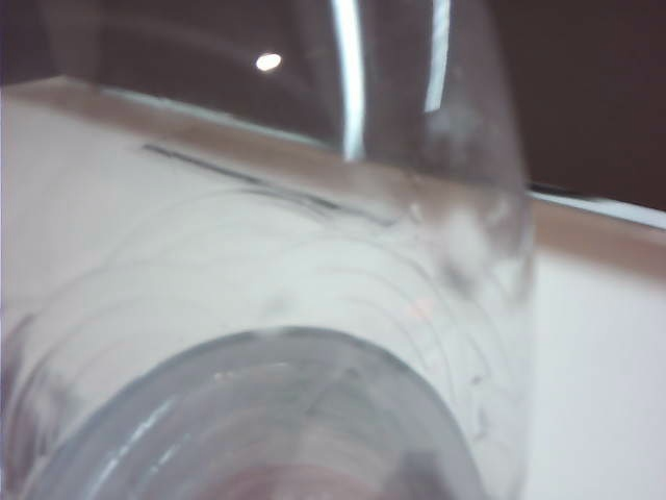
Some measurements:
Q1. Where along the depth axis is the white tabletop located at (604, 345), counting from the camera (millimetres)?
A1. Roughly 304 mm.

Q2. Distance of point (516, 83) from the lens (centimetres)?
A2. Roughly 43.7 cm from the viewpoint.

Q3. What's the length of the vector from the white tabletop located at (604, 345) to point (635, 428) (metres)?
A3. About 0.066 m, straight-line.

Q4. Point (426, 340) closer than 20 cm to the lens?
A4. No.

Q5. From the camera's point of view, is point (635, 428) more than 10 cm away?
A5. Yes.

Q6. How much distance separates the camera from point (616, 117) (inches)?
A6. I'd say 15.8 in.

